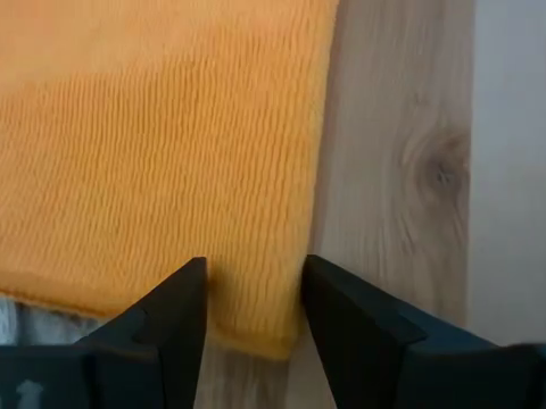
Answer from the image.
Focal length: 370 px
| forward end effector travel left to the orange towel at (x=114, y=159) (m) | 0.032 |
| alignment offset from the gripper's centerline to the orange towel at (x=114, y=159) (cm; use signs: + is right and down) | (-4.8, -2.7) |
